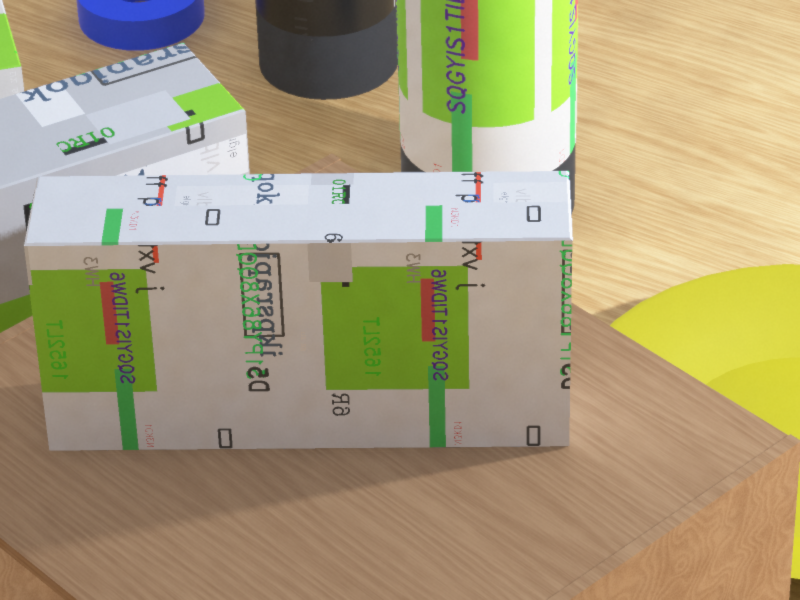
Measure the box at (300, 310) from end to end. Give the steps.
Actual span ≈ 18.5 cm
Edges: (32, 313), (570, 308)
Span in pixels = √((570 - 32)² + (313 - 308)²) = 538 px
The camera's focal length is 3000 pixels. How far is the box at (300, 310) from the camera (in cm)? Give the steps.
Distance from the camera = focal length × actual span / span in pixels = 3000 × 18.5 / 538 = 103.2 cm
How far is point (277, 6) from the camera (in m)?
1.58
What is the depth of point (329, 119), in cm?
158.9
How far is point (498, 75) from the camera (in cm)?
142.9
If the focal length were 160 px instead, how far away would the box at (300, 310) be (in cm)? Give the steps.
Distance from the camera = focal length × actual span / span in pixels = 160 × 18.5 / 538 = 5.5 cm
